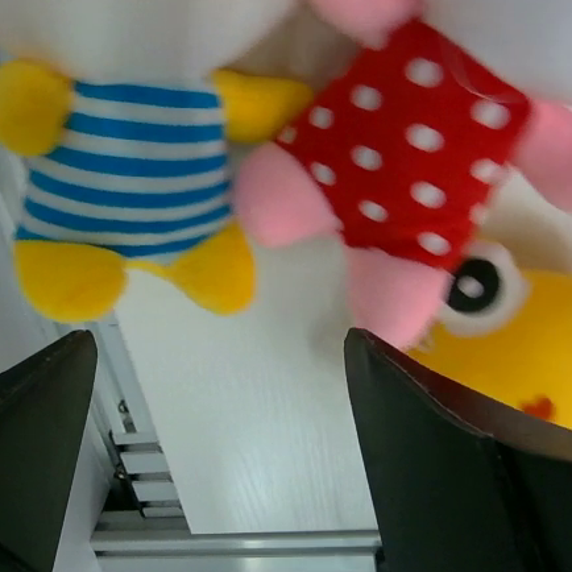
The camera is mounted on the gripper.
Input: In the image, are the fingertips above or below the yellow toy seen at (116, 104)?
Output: The fingertips appear below the yellow toy seen at (116, 104) in the image.
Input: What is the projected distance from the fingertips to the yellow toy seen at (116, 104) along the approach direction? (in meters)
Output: 0.070 m from the fingertips.
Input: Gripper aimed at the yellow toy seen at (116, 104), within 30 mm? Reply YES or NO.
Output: NO
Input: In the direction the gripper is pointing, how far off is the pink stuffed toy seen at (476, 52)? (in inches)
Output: 2.5 in more.
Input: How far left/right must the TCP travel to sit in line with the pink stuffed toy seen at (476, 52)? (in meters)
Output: 0.074 m to the right, approximately.
